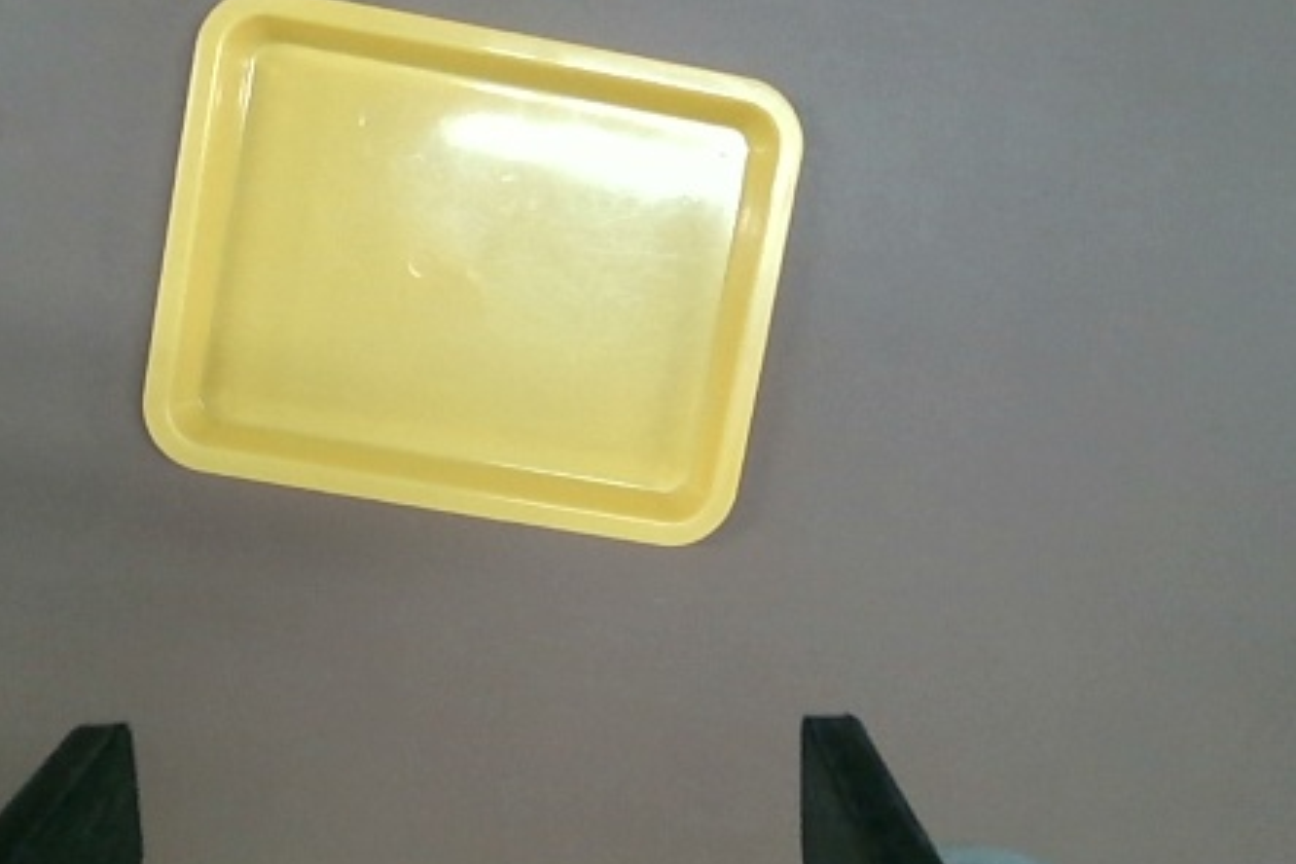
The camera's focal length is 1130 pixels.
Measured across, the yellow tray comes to 13.0 inches.
